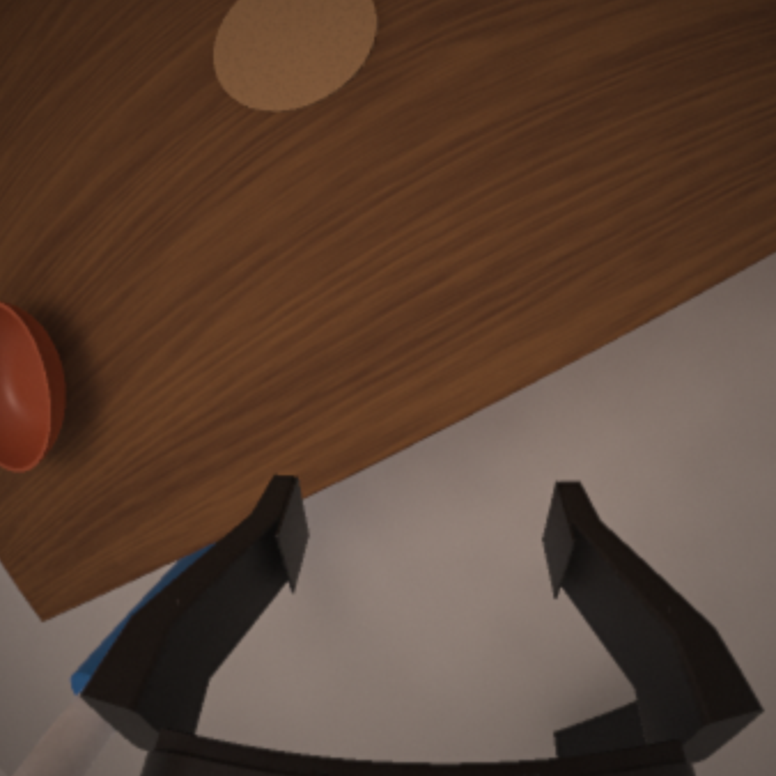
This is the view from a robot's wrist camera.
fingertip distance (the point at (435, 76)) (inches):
8.9
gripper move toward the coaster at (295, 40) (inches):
left by 3.1 / up by 6.2 / forward by 7.7
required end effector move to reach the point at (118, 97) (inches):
left by 8.2 / up by 5.7 / forward by 8.1
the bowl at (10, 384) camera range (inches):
11.8
